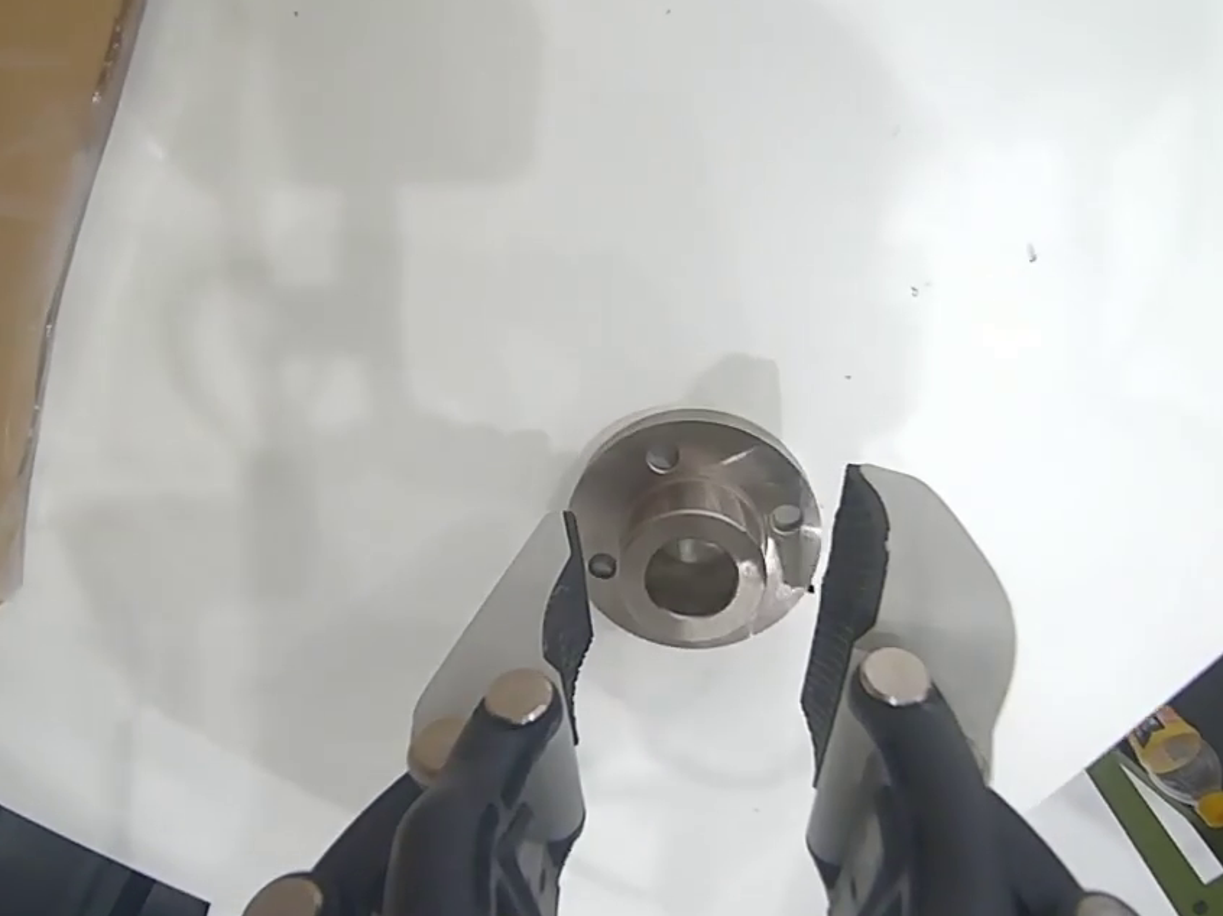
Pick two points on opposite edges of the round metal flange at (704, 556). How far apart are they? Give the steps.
True size ≈ 4.9 cm
Endpoints: (672, 412), (724, 643)
Size in the image = √((724 - 672)² + (643 - 412)²) = 237 px
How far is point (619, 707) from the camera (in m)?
0.18
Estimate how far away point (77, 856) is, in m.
0.57
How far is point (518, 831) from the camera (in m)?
0.08
